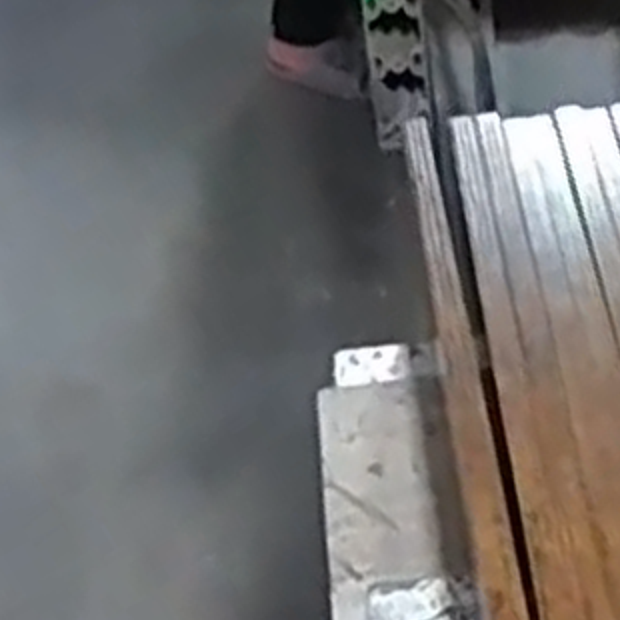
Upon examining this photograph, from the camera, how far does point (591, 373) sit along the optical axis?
0.538 m

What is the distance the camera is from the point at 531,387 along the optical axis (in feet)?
1.758

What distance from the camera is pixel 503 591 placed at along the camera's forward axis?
0.466 metres

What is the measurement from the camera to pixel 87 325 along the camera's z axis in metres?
2.225

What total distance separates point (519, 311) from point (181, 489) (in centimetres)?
139.1

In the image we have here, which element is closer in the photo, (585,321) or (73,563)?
(585,321)

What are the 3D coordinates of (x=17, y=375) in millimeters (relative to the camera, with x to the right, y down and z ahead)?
(-443, 99, 2166)

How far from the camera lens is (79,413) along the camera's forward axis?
6.780 feet

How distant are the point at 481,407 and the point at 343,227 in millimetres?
1637

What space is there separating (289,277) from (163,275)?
261 mm

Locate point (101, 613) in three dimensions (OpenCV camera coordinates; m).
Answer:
(-0.265, 0.387, 1.802)

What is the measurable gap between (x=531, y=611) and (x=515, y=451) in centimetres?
7.3

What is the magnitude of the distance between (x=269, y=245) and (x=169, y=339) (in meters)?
0.217

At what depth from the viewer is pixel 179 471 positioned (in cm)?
194.3

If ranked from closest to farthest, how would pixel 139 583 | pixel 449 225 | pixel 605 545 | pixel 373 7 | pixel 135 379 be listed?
pixel 605 545, pixel 449 225, pixel 373 7, pixel 139 583, pixel 135 379

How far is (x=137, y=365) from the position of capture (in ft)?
6.890

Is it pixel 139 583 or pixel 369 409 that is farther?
pixel 139 583

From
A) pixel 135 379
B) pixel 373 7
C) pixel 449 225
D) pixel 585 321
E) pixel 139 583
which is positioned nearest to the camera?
pixel 585 321

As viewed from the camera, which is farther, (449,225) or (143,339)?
(143,339)

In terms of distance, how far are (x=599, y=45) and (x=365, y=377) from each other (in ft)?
3.335

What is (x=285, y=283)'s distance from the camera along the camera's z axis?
2100 mm

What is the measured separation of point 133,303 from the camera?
2235 millimetres

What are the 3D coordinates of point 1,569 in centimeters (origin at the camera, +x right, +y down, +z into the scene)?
(-41.0, 34.7, 190.1)
